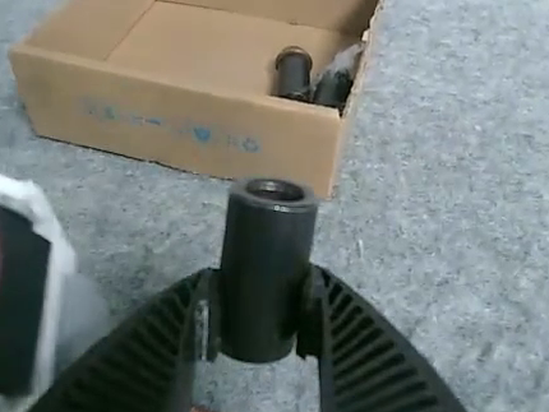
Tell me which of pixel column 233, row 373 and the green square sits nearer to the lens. Green square not found.
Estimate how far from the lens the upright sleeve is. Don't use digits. Twelve centimetres.
